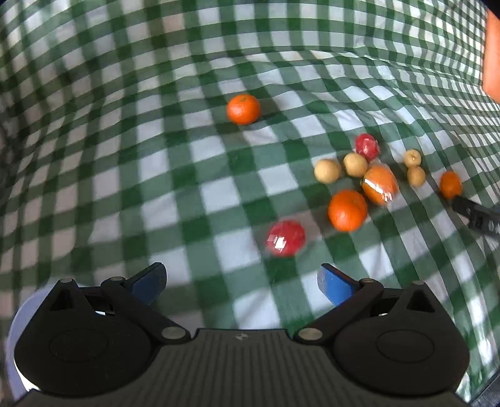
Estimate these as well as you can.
Please tell me whether the green-and-white checked cloth or the wrapped red fruit is farther from the camera. Answer in a sentence.
=> The farther one is the green-and-white checked cloth.
Find the distance between the lone orange and the camera. Tell me briefly.
=> Around 23.9 cm.
How wide does the wrapped red fruit measure? Tell me briefly.
=> About 3.1 cm.
